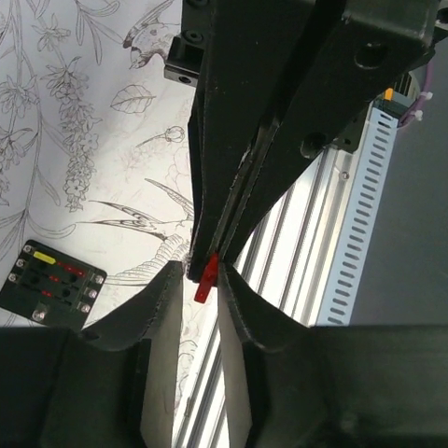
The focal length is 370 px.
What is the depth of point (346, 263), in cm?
42.0
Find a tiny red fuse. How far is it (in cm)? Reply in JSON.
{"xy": [207, 277], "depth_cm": 14.5}
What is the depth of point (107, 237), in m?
0.38
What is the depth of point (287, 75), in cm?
10.3
